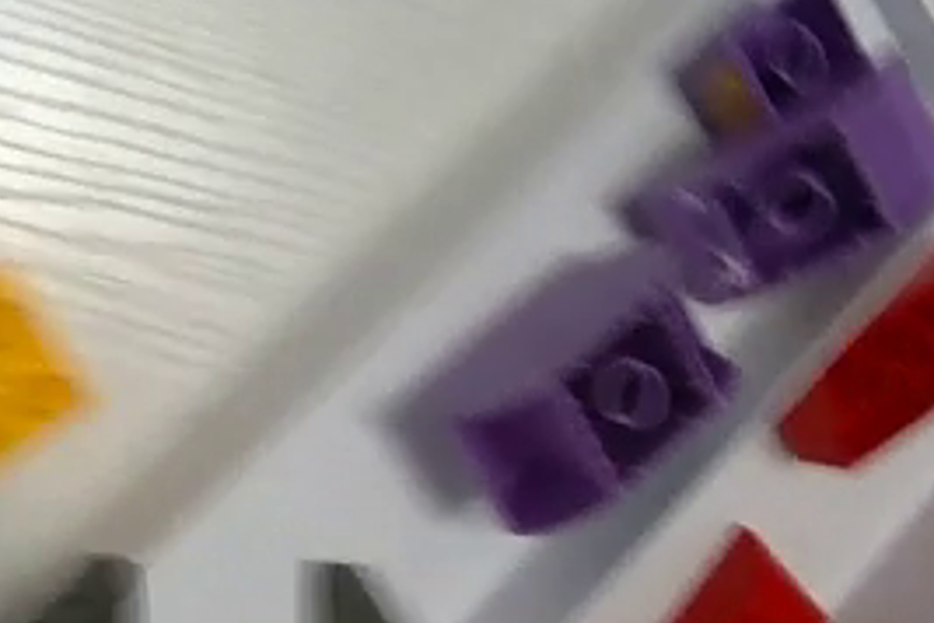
> Claim one: the purple lego at (834, 180) sits left of the purple brick at (568, 397). Claim two: the purple lego at (834, 180) sits right of the purple brick at (568, 397). Which claim is true, the first claim or the second claim? Return JSON.
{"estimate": "the second claim"}
> A tight bounding box around the purple lego at (834, 180) must grow to also include the purple brick at (568, 397). Which side edge has to be pushed outward, the right or left one? Return JSON.
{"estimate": "left"}
